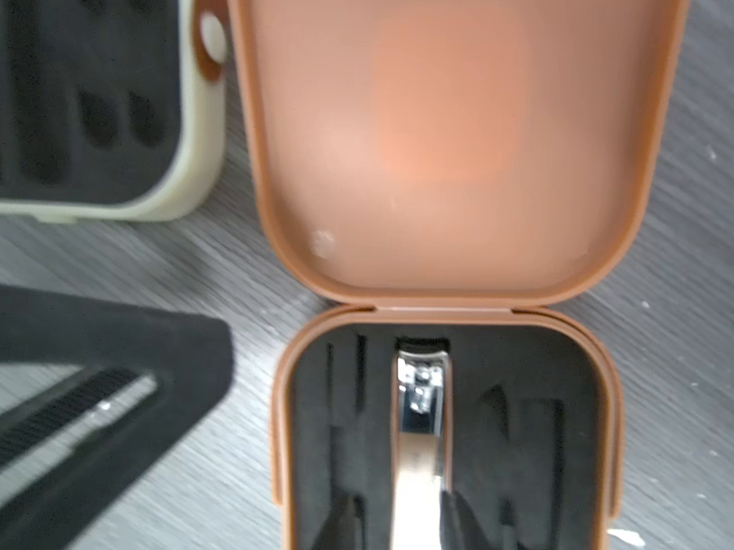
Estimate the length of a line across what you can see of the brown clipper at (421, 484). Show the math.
Real size ~ 1.7 cm
Opposite edges: (393, 484), (448, 485)
Apparent size = sqrt((448 - 393)**2 + (485 - 484)**2) = 55 px
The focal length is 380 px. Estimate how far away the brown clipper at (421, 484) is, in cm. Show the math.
Distance = focal length * real size / apparent size = 380 * 1.7 / 55 = 11.7 cm
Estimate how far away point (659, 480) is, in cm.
13.2
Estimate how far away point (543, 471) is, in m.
0.118
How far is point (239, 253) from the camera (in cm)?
13.2
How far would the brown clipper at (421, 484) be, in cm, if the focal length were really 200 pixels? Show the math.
Distance = focal length * real size / apparent size = 200 * 1.7 / 55 = 6.2 cm
